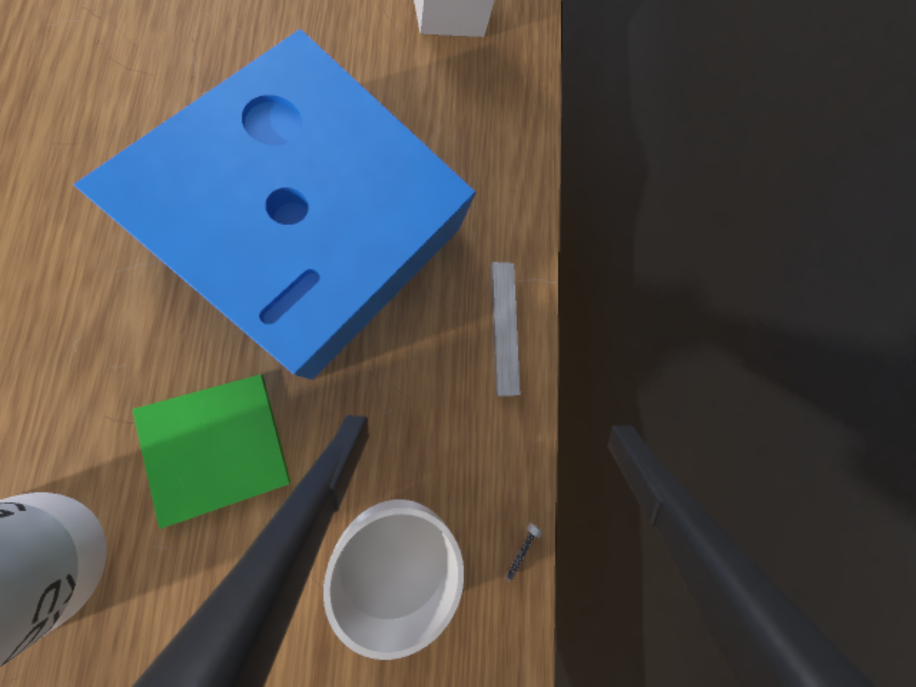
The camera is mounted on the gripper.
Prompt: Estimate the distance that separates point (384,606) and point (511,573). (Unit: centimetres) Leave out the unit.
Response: 6.3

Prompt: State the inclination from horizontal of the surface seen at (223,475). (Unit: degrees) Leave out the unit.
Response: 0

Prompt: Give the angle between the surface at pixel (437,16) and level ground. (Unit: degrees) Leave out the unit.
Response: 90

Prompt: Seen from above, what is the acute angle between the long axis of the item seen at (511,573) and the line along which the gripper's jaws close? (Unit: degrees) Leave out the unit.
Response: 58

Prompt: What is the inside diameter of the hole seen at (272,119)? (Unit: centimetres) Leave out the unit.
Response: 2.4

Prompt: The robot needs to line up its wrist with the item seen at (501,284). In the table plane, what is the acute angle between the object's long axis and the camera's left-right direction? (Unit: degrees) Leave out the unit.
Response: 89

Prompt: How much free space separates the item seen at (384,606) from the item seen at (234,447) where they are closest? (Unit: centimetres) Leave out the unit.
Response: 3.4

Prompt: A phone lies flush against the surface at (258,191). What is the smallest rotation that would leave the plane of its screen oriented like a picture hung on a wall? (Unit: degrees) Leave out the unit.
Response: 90

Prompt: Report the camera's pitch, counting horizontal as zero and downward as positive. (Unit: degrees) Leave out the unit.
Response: 75

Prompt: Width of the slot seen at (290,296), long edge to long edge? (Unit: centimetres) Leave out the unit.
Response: 0.7

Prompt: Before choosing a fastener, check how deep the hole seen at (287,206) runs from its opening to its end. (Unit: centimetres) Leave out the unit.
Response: 1.2

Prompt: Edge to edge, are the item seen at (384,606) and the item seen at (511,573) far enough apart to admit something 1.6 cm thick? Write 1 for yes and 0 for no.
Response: 1

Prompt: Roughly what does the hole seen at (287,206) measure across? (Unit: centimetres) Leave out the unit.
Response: 1.7

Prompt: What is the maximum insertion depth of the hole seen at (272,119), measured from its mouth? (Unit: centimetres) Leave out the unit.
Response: 0.4

